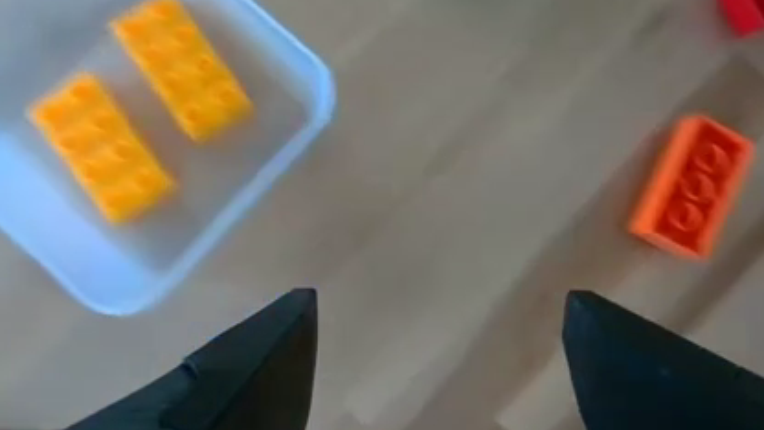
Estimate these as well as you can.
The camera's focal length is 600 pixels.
If the picture were mirrored horizontally, on which side of the orange block at pixel (706,162) would the yellow studded block at pixel (89,131) show up, left or right?
Answer: right
If the arm jogs its gripper a bit to the left in the camera image, does that move it toward or away from the yellow studded block at pixel (89,131)?
Answer: toward
Of the left or right border of the picture, which does the orange block at pixel (706,162) sit nearer to?
Answer: right
